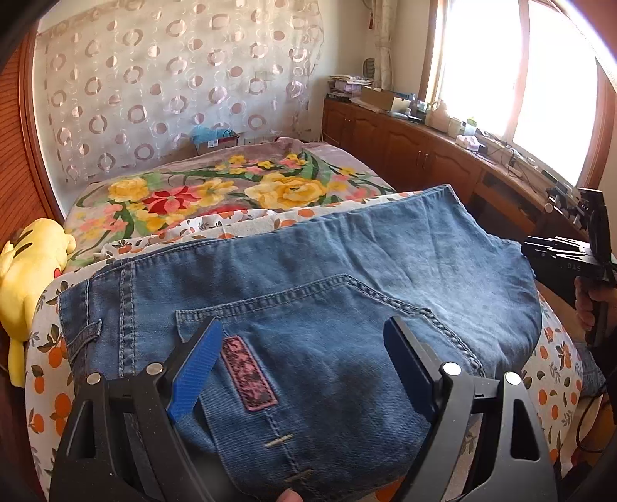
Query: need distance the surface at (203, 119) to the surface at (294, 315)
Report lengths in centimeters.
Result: 179.2 cm
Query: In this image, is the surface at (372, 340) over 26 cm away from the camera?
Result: No
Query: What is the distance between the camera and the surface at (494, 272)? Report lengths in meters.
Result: 0.222 m
